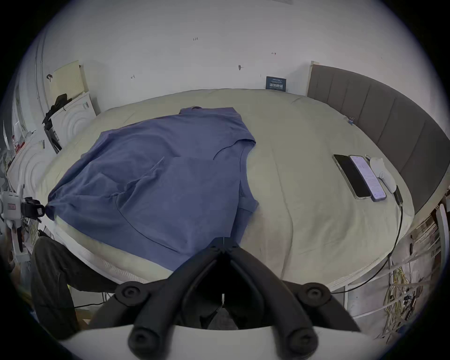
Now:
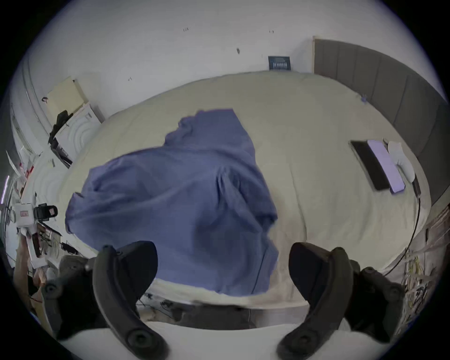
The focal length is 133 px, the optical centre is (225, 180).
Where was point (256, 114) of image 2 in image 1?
[249, 124]
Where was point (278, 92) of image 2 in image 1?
[271, 108]
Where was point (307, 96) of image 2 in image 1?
[297, 114]
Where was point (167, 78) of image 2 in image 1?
[169, 82]
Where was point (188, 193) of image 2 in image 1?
[179, 182]
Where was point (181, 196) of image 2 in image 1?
[172, 185]
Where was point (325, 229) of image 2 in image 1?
[310, 225]
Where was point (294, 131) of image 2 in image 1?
[282, 141]
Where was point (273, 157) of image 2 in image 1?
[262, 160]
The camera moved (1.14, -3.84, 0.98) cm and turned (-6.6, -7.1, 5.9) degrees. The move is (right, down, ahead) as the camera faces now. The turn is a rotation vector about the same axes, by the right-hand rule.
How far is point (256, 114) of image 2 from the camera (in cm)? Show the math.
Match in image 1: (249, 124)
Lens distortion: too large to triangulate
Depth by eye ≈ 34.3 cm
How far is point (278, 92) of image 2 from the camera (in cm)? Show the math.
Match in image 1: (271, 108)
Lens distortion: too large to triangulate
Depth by eye ≈ 42.4 cm
